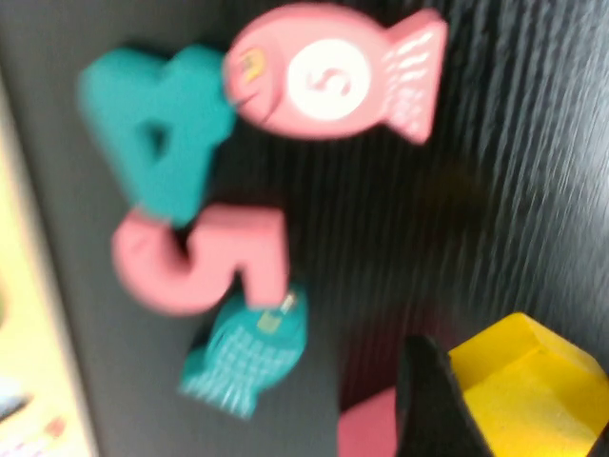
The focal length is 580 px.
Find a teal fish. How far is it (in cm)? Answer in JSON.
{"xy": [248, 353], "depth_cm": 14.9}
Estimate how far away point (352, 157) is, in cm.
13.1
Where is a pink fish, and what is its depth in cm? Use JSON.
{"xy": [328, 80], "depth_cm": 11.0}
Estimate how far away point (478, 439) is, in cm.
7.6
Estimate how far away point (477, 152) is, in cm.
12.8
